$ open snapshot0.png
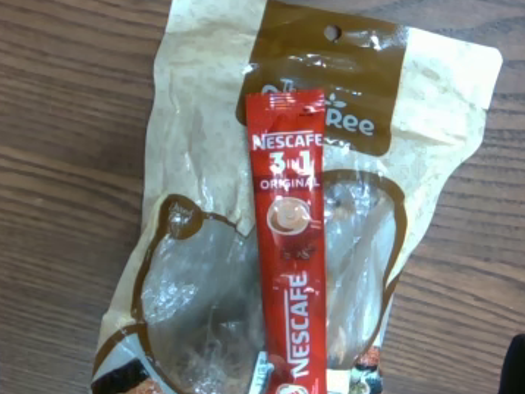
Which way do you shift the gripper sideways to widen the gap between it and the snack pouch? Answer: right
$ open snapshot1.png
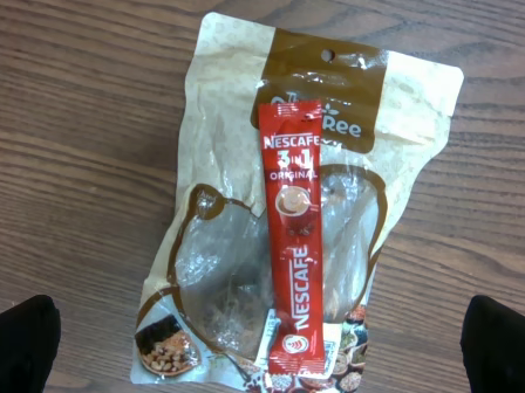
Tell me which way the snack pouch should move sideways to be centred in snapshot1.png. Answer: left
